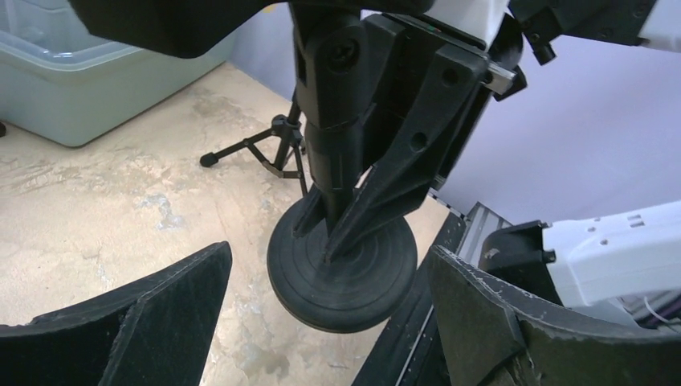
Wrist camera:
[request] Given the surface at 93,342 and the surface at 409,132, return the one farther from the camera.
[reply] surface at 409,132
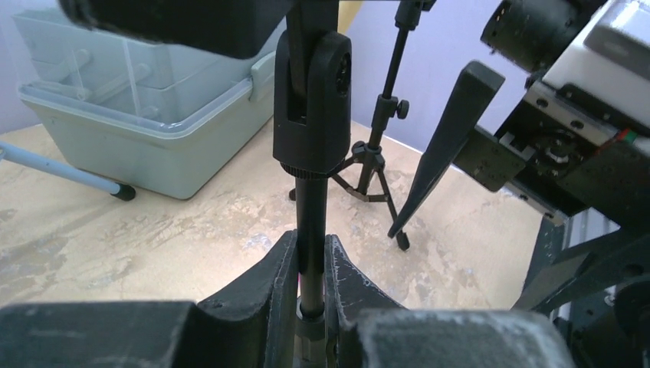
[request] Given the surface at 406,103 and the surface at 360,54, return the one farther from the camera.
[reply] surface at 360,54
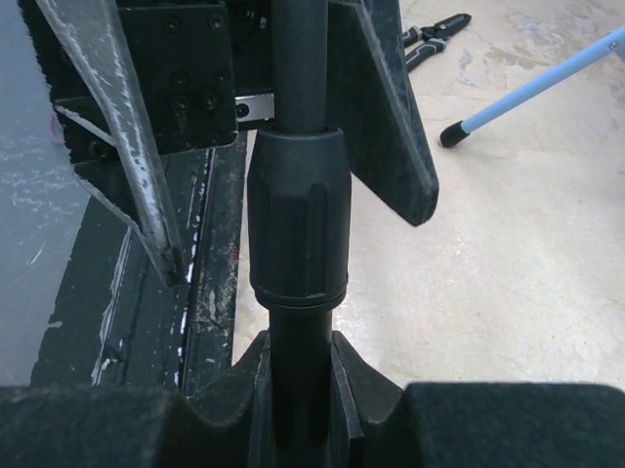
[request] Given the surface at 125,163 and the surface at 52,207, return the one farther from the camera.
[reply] surface at 52,207
